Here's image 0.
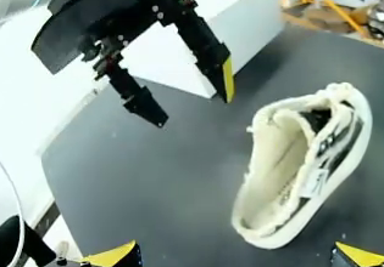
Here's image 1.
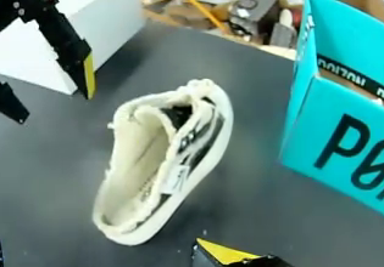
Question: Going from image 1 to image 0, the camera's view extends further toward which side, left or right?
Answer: Left

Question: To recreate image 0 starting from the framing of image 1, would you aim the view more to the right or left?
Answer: Left

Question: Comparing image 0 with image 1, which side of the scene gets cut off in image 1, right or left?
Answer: Left

